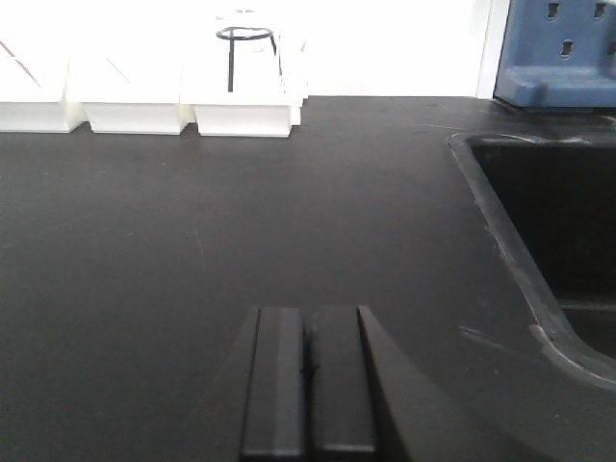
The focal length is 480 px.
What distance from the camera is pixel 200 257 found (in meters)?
0.424

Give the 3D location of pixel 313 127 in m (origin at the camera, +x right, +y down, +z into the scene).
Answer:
(0.010, -0.133, 0.715)

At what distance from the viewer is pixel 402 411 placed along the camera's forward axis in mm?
76

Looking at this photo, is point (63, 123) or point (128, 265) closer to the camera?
point (128, 265)

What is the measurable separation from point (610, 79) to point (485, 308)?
1.909ft

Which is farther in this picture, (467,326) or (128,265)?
(128,265)

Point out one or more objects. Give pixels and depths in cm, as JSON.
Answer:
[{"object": "sink basin", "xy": [550, 222], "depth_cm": 71.2}]

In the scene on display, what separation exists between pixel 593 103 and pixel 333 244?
1.763 ft

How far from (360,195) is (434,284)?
16.5 centimetres

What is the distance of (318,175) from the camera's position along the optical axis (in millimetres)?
570

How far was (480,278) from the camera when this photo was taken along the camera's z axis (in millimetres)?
394

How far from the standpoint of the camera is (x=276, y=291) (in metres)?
0.382

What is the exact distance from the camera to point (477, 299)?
37.0 centimetres

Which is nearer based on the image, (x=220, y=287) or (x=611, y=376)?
(x=611, y=376)

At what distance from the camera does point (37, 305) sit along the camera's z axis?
0.369 meters

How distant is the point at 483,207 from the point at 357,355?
0.443 m

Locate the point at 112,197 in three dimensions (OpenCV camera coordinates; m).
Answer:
(-0.211, -0.019, 0.519)

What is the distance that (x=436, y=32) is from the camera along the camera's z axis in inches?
31.23
